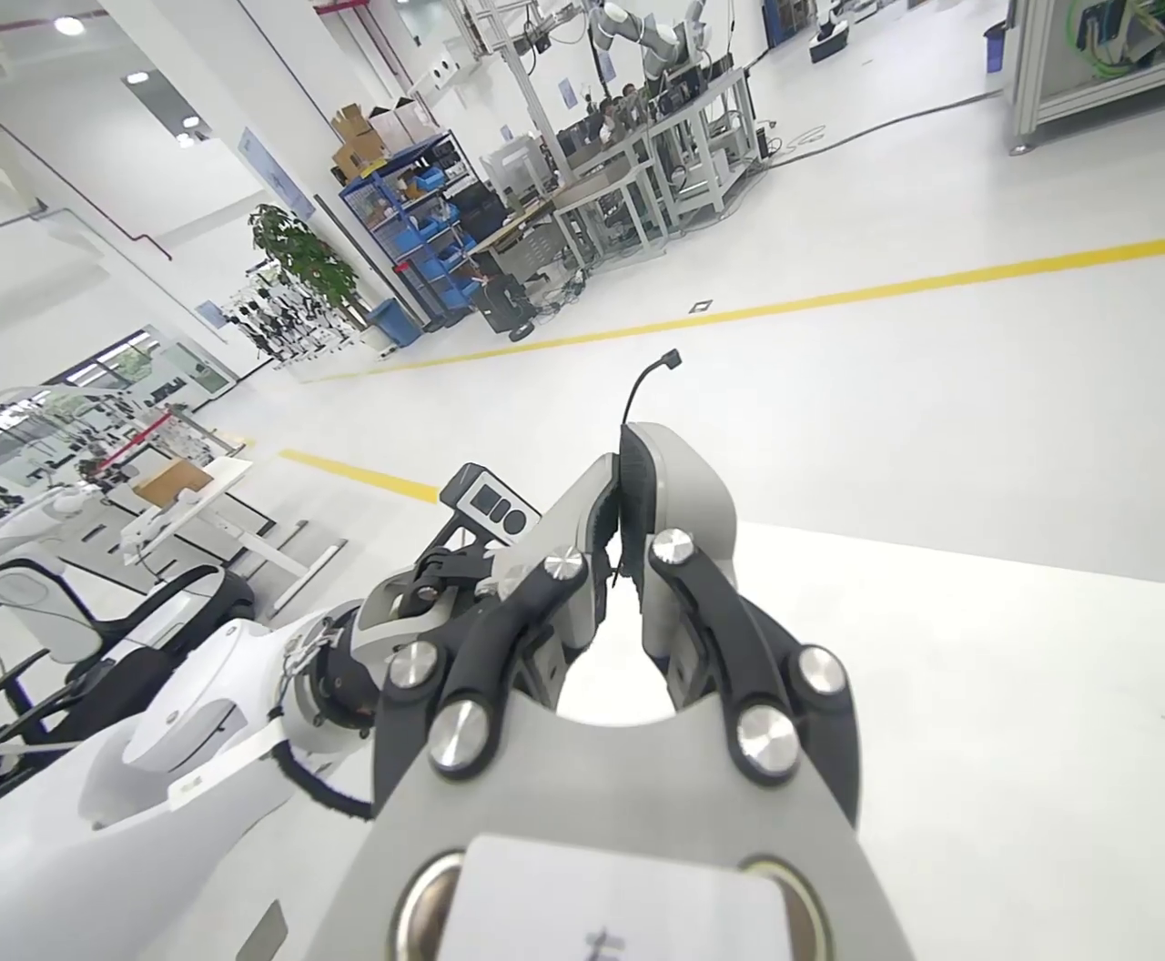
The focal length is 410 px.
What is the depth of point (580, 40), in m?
3.536
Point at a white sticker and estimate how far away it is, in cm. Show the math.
Location: (528, 899)
Endpoints: (454, 898), (782, 898)
Apparent size = 782 - 454 = 328 px
Real size ~ 3.7 cm
Depth = focal length * real size / apparent size = 410 * 3.7 / 328 = 4.6 cm
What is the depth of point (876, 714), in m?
0.329
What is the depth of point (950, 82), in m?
3.090
